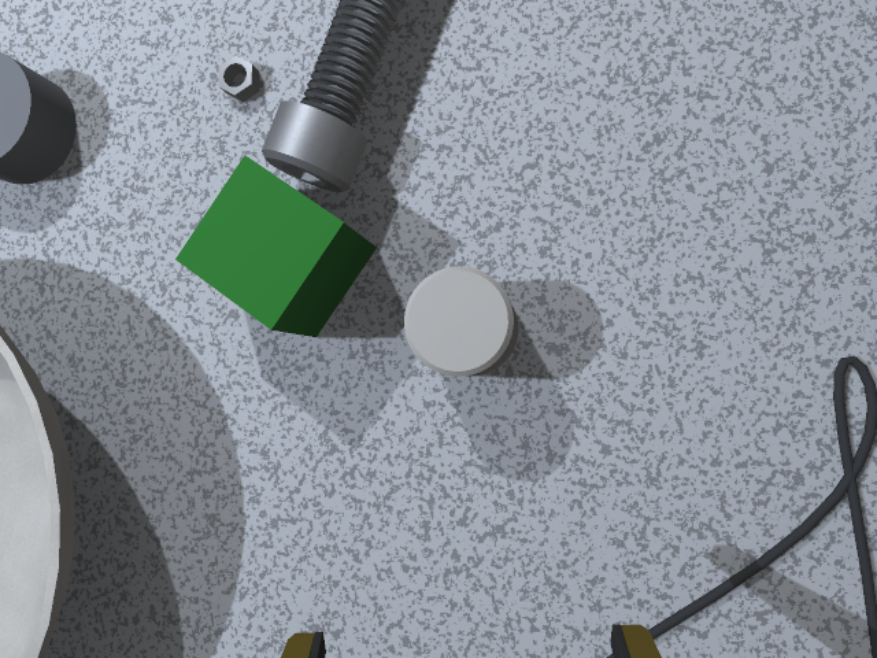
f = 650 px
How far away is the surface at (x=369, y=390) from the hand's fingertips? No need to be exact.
Around 5 inches.
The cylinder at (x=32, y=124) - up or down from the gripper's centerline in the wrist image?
Up.
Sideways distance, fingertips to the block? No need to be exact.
2 inches to the left.
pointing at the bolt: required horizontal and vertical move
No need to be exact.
2 inches to the left, 3 inches up.
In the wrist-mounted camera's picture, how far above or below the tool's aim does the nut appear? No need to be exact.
3 inches up.
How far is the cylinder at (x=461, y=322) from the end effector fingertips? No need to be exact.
Around 4 inches.
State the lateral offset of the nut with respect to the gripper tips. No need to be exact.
3 inches to the left.
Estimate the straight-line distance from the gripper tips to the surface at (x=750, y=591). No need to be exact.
Around 5 inches.
